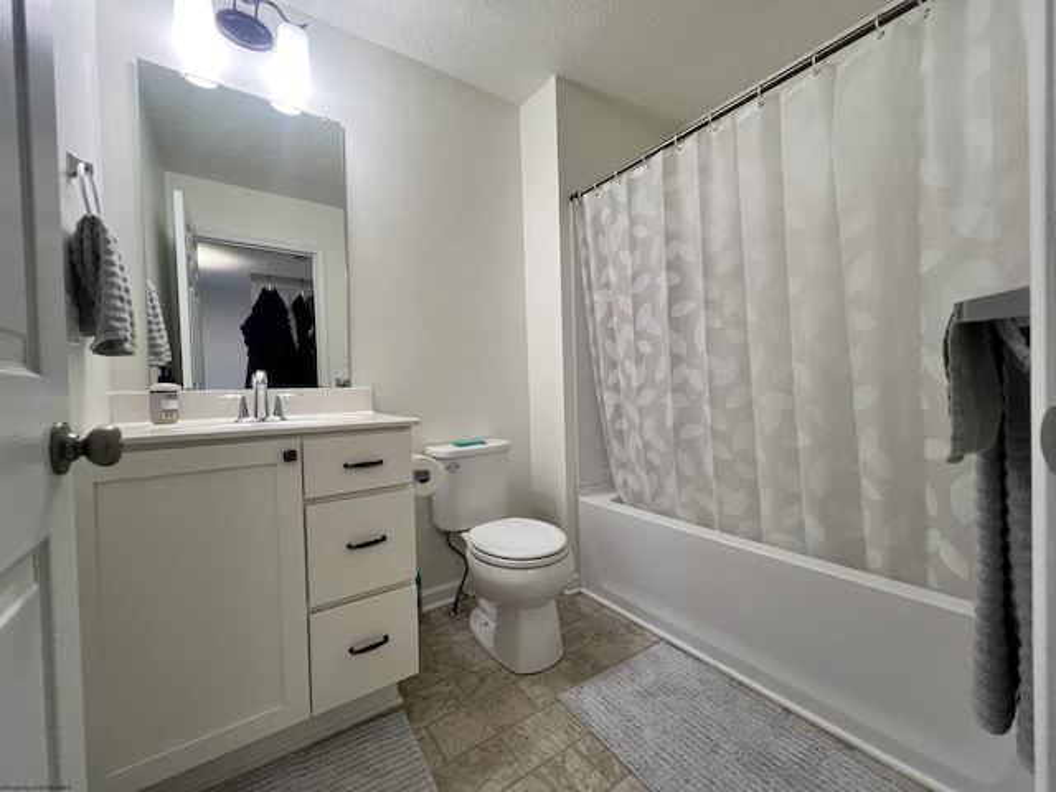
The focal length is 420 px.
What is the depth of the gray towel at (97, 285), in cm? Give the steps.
Endpoints: (84, 214), (115, 357)
Real span ~ 32.0 cm
Span in pixels = sqrt((115 - 84)**2 + (357 - 214)**2) = 146 px
Depth = focal length * real span / span in pixels = 420 * 32.0 / 146 = 92.1 cm
